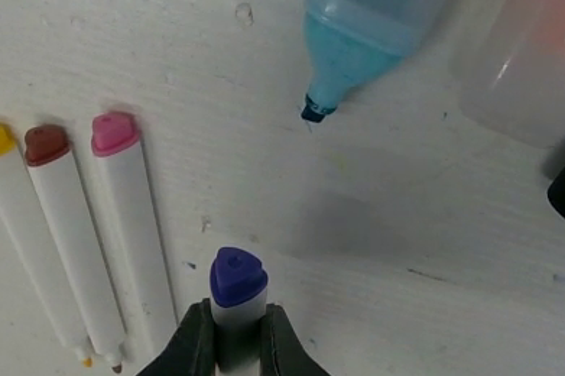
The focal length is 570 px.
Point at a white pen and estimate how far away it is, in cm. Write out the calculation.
Pixel: (49, 158)
Edges: (62, 255), (99, 243)
Apparent size = √((99 - 62)² + (255 - 243)²) = 39 px
Real size ≈ 1.2 cm
Depth = focal length × real size / apparent size = 570 × 1.2 / 39 = 17.5 cm
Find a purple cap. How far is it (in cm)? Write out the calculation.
Pixel: (239, 279)
Edges: (239, 249), (239, 304)
Apparent size = 304 - 249 = 55 px
Real size ≈ 1.2 cm
Depth = focal length × real size / apparent size = 570 × 1.2 / 55 = 12.4 cm
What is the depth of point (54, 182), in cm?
16.4
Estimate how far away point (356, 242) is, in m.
0.154
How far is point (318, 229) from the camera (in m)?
0.155
